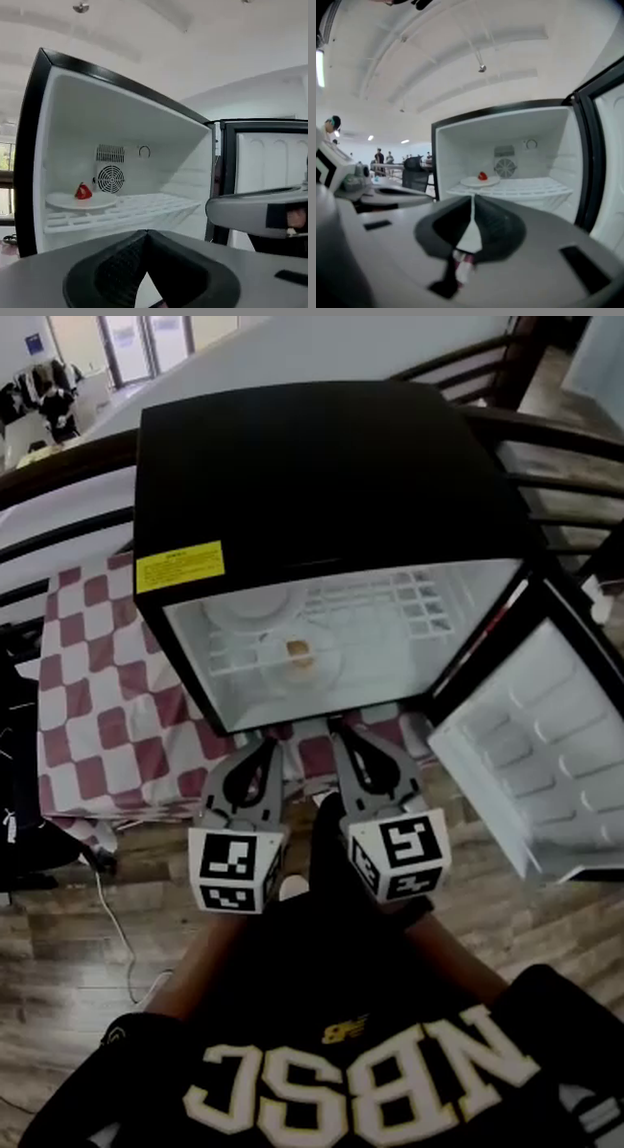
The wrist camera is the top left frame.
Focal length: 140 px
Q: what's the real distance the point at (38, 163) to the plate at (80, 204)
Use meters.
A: 0.132 m
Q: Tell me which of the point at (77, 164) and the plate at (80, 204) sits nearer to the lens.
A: the plate at (80, 204)
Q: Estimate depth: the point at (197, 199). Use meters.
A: 0.388 m
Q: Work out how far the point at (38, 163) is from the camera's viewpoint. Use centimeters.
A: 12.9 cm
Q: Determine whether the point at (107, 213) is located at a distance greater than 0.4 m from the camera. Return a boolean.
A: false
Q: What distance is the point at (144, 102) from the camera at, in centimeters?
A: 23.0 cm
